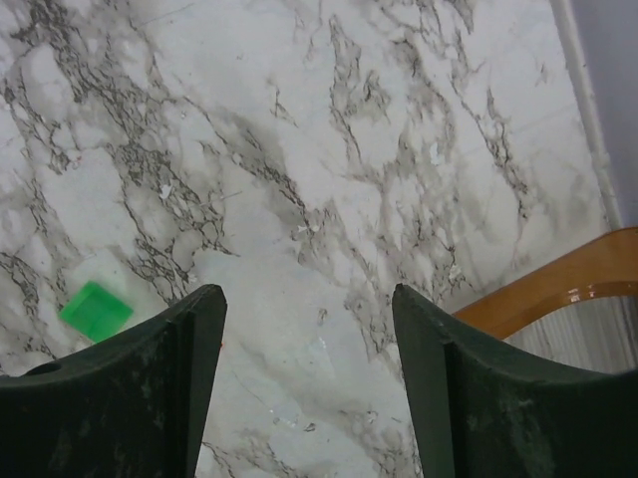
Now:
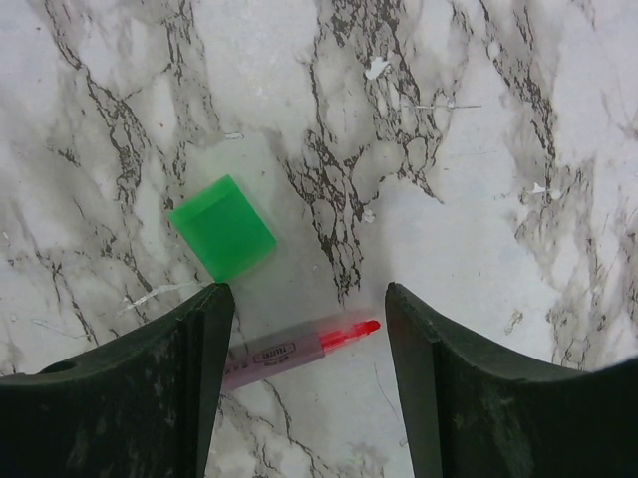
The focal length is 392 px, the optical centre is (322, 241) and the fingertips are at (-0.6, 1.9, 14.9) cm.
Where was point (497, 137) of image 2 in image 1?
[260, 206]
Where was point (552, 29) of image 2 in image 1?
[270, 135]
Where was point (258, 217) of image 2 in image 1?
[119, 299]
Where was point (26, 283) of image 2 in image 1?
out of view
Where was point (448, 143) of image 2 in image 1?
[228, 219]
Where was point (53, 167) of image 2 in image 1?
out of view
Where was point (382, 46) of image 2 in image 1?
[165, 178]
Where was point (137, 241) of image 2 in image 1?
[46, 336]
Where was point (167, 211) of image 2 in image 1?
[60, 311]
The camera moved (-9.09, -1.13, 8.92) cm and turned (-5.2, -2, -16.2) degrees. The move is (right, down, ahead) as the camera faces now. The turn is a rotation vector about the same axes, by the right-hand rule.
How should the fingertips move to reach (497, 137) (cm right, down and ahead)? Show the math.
In image 1: (260, 206)
Lens distortion: small
With the camera's turn undone = (260, 206) rotated by (5.2, 2, 16.2) degrees = (290, 156)
Parallax in x = 290 − 497 = -207 px
Pixels from centre = 290 − 322 = -32 px
Depth = (focal length × move right − pixels from centre × move ahead) ÷ parallax = (392 × (-9.09) − (-32) × 8.92) ÷ (-207) = (-3563.28 − (-285.44)) ÷ (-207) = -3277.84 ÷ (-207) = 15.8 cm
Right of the camera = (x − centre x) × depth ÷ focal length = (497 − 322) × 15.8 ÷ 392 = 7.1 cm
Down from the camera = (y − centre y) × depth ÷ focal length = (137 − 241) × 15.8 ÷ 392 = -4.2 cm
Offset = (right, down, depth) − fingertips = (7.1, -4.2, 15.8) − (-0.6, 1.9, 14.9) = (7.7, -6.1, 0.9) cm
Is that point where the fingertips would close? no
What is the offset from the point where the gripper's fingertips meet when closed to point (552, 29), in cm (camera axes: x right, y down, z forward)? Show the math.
In image 1: (270, 135)
Lens distortion: small
With the camera's turn undone = (270, 135) rotated by (5.2, 2, 16.2) degrees = (320, 88)
Parallax in x = 320 − 552 = -232 px
Pixels from centre = 320 − 322 = -2 px
Depth = (focal length × move right − pixels from centre × move ahead) ÷ parallax = (392 × (-9.09) − (-2) × 8.92) ÷ (-232) = (-3563.28 − (-17.84)) ÷ (-232) = -3545.44 ÷ (-232) = 15.3 cm
Right of the camera ≈ 9.1 cm
Down from the camera ≈ -8.4 cm
Offset = (right, down, depth) − fingertips = (9.1, -8.4, 15.3) − (-0.6, 1.9, 14.9) = (9.7, -10.3, 0.4) cm
Is that point where the fingertips would close? no
